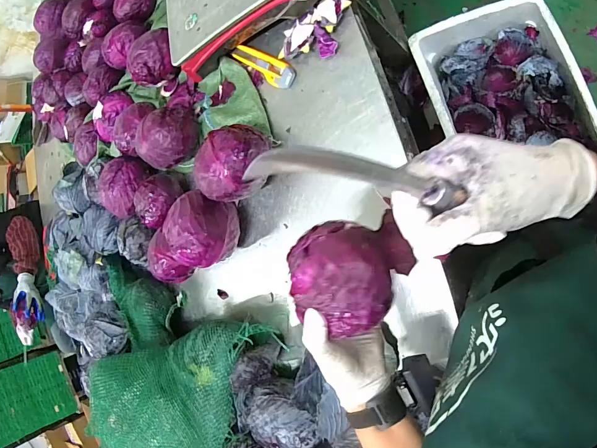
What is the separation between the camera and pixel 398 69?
1.046m

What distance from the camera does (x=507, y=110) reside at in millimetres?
874

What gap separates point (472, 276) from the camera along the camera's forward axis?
1.587 ft

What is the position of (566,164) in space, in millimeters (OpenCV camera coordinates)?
(168, -43, 197)

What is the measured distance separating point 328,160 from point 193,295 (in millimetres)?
629

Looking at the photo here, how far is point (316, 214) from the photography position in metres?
0.558

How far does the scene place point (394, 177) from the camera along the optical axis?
0.657 feet

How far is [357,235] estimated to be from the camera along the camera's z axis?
0.334 metres

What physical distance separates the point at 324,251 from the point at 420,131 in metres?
0.826

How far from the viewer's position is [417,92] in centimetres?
102.4

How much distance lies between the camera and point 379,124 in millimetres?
496

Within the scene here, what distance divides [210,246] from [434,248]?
38.9 centimetres

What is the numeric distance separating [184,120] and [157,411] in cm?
48.3

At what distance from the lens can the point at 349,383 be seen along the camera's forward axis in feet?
1.168

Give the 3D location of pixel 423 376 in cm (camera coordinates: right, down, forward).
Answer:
(12.8, 16.1, 36.3)

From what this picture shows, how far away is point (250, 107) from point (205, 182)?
0.522 feet

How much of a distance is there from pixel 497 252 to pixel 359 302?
0.252m

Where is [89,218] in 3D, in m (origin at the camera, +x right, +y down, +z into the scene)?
(-0.486, -0.023, 0.781)
